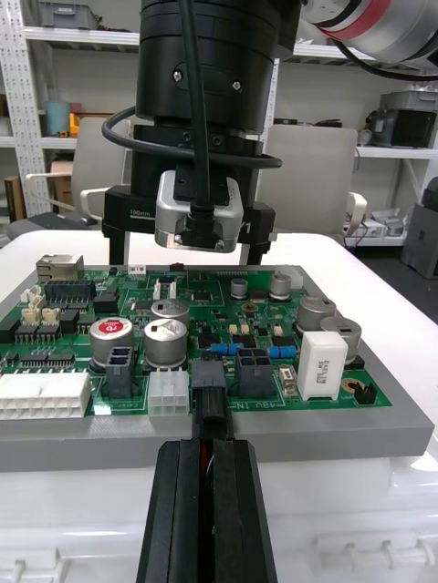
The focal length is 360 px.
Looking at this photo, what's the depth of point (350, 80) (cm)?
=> 263.1
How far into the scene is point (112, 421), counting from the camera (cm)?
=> 11.9
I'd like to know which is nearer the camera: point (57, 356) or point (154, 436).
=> point (154, 436)
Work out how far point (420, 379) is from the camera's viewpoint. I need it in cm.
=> 38.5
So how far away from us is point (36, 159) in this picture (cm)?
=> 218.7
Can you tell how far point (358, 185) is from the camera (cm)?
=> 284.7
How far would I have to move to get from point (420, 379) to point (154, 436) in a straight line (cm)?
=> 36.5
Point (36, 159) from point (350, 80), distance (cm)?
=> 228.4
